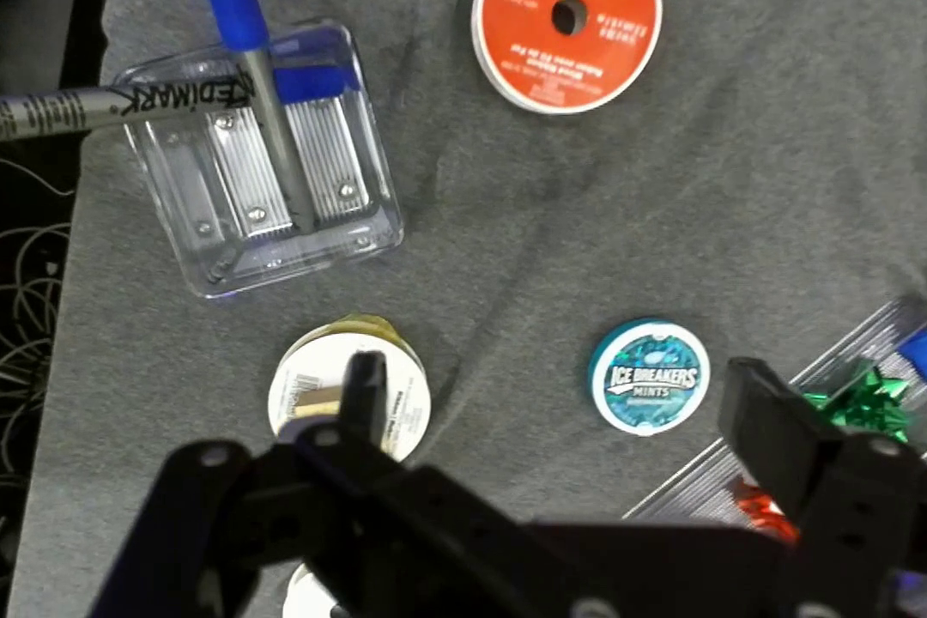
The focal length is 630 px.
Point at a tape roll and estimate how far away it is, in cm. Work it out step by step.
Location: (562, 50)
Opposite edges: (476, 57), (650, 57)
Apparent span = 650 - 476 = 174 px
Physical span: about 9.7 cm
Depth = focal length * physical span / apparent span = 630 * 9.7 / 174 = 35.1 cm
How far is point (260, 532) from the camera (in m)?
0.110
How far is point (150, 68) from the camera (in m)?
0.252
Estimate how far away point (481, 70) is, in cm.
36.5
